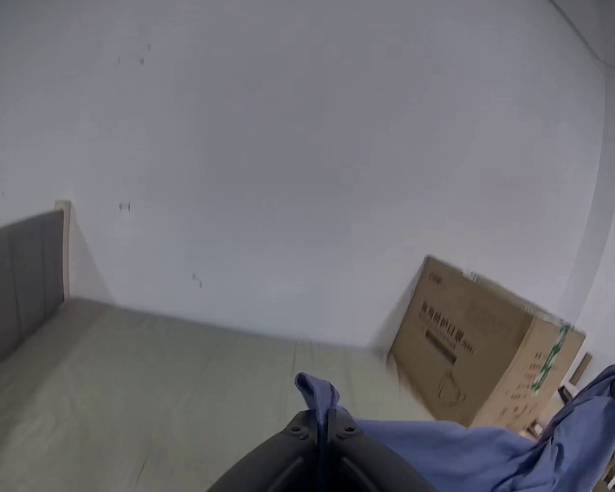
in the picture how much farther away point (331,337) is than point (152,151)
11.5 inches
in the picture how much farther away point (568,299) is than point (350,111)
21.9 inches
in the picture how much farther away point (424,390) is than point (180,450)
18.1 inches
